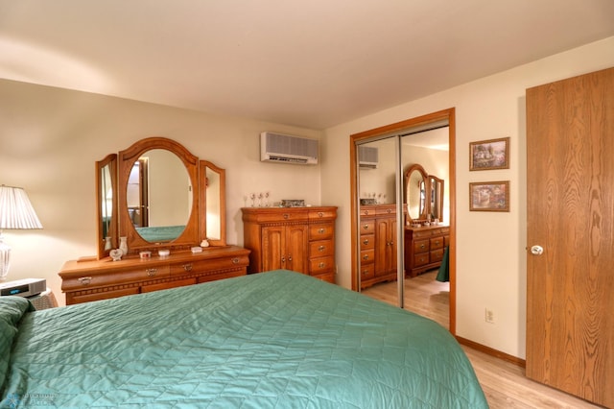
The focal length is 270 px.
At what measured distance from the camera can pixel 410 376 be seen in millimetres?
996

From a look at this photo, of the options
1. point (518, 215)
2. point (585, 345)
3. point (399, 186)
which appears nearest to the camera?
point (585, 345)

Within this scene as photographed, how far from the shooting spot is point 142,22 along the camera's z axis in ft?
5.25

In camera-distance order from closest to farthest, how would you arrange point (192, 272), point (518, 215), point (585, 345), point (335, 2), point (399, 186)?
point (335, 2) → point (585, 345) → point (518, 215) → point (192, 272) → point (399, 186)

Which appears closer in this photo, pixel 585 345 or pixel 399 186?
pixel 585 345

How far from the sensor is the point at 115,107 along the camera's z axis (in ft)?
9.10

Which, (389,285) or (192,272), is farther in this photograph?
(389,285)

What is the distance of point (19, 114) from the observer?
2.41 m

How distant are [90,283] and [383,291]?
3104 millimetres

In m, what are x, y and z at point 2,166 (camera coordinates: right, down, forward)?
(-2.61, -0.32, 2.35)

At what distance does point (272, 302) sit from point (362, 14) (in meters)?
1.72

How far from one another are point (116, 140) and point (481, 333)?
12.9 feet

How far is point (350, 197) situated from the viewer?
378cm

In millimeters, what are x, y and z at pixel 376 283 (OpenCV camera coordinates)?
(933, 1061, 3682)

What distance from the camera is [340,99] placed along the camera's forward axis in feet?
9.52

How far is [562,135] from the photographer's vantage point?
1.87 m

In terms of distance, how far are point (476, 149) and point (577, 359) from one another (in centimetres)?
168

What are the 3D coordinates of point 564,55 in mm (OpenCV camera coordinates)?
(1882, -1090, 2006)

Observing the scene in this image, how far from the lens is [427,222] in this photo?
10.2 ft

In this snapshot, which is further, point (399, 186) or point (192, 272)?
point (399, 186)

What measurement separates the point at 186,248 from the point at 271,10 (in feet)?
8.28

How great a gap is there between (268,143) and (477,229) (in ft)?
8.21

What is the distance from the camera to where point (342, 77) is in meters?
2.37
